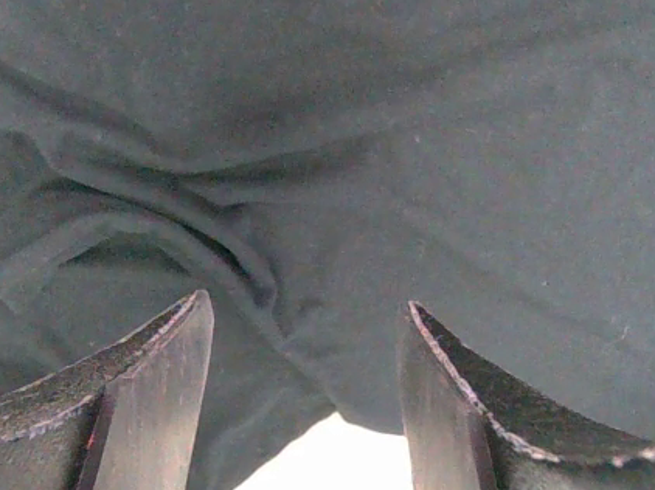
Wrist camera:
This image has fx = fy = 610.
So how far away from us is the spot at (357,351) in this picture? 33 centimeters
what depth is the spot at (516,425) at 8 centimeters
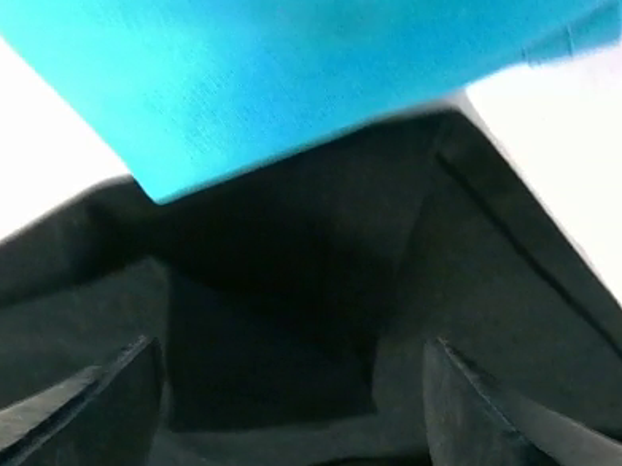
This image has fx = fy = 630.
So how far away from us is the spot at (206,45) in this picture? 13 centimeters
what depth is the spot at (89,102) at 15 centimeters
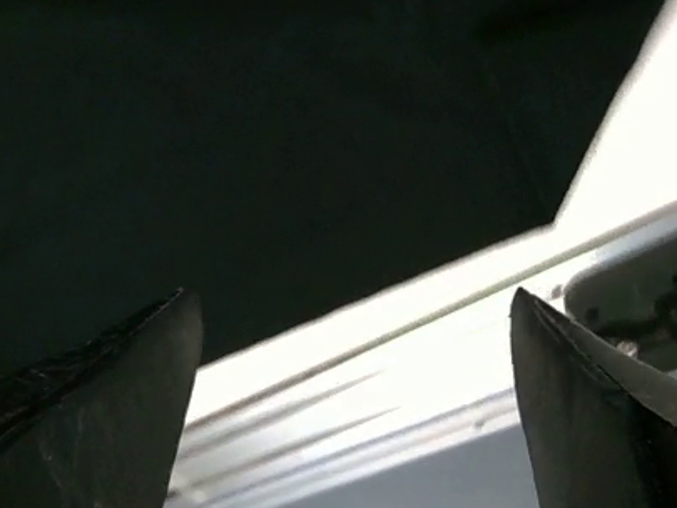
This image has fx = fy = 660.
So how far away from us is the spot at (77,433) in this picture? 9 centimeters
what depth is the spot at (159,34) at 24 centimeters
